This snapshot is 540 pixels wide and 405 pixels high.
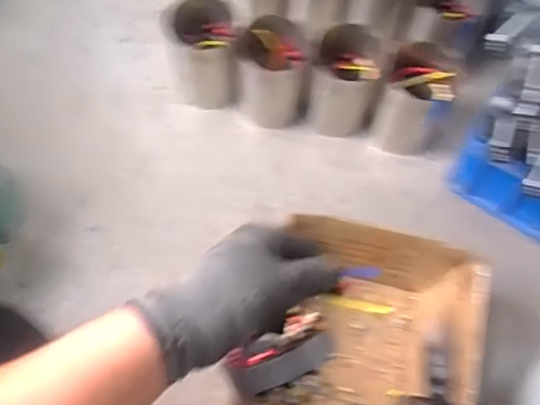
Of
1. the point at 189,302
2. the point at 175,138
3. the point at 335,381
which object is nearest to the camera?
the point at 189,302

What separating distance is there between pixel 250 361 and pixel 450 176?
1.896 feet

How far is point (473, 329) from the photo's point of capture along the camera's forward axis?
712 mm

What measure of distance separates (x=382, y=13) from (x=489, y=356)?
63.0 cm

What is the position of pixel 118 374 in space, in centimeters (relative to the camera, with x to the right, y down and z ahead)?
(-8.7, 9.8, 30.3)

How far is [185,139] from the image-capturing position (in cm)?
100.1

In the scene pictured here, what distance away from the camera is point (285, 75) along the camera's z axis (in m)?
0.922

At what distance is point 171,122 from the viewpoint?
1010 mm

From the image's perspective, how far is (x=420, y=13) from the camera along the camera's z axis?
98.9 centimetres

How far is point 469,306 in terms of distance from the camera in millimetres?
730

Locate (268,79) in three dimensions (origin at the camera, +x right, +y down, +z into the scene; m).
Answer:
(-0.003, -0.205, 0.921)

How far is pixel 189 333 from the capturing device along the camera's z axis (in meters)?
0.319

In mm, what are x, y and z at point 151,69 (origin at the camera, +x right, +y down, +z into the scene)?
(-210, -235, 964)

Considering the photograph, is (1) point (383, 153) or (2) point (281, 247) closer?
(2) point (281, 247)

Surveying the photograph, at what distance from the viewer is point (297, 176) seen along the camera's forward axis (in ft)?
3.202

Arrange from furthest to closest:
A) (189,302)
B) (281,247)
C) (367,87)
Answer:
(367,87) > (281,247) > (189,302)

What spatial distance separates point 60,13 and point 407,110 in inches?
27.17

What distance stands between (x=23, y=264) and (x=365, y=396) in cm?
57.2

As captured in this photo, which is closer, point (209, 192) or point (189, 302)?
point (189, 302)

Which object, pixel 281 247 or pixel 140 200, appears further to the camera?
pixel 140 200

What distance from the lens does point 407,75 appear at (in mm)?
920

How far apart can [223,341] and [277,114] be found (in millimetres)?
697

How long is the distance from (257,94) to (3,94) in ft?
1.549
